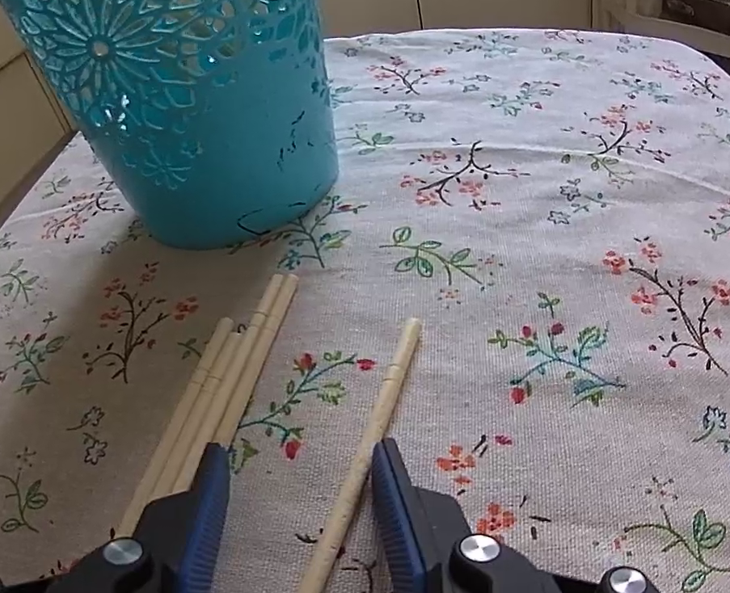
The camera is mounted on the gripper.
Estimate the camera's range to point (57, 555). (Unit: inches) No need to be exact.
4 in
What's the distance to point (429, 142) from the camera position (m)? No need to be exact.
0.23 m
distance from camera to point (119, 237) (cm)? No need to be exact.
22 cm
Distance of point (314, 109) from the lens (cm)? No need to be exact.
19 cm
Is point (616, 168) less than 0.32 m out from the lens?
Yep
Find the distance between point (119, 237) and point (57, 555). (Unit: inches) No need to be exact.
6 in
